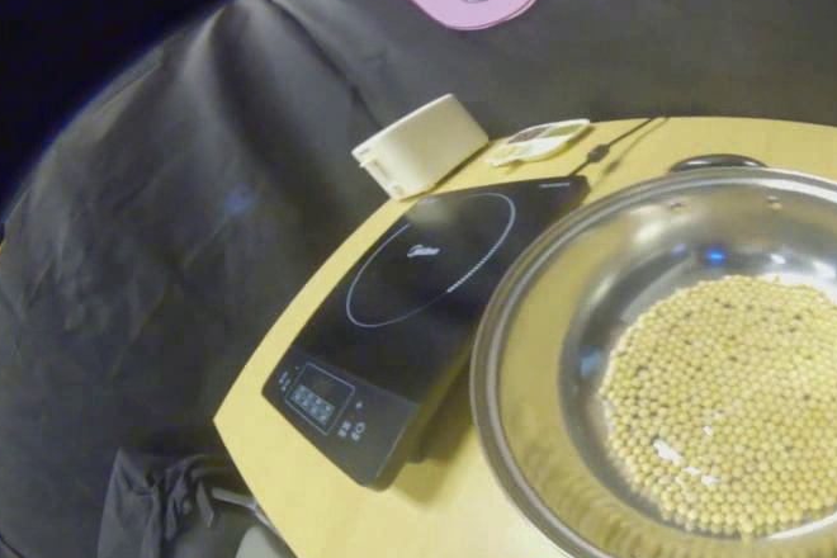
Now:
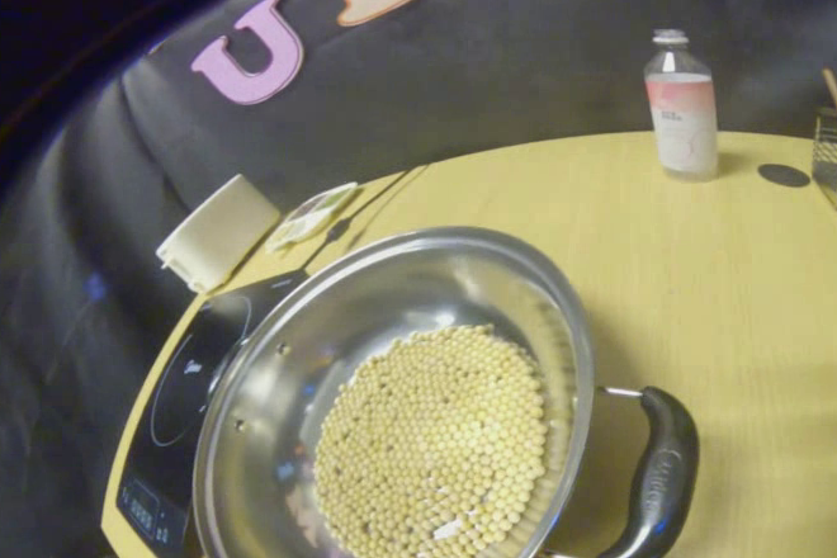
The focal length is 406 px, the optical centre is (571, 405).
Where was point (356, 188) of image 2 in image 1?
[589, 125]
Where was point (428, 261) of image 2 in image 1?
[802, 200]
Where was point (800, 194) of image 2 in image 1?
out of view
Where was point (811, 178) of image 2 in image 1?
out of view
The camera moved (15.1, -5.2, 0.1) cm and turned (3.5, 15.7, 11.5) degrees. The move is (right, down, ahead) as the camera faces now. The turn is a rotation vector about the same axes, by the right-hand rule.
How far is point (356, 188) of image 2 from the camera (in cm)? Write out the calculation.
Match in image 1: (589, 125)
Lens distortion: too large to triangulate
Depth ≈ 54.1 cm
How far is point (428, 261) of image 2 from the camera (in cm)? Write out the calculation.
Match in image 1: (802, 200)
Lens distortion: too large to triangulate
Depth ≈ 23.8 cm
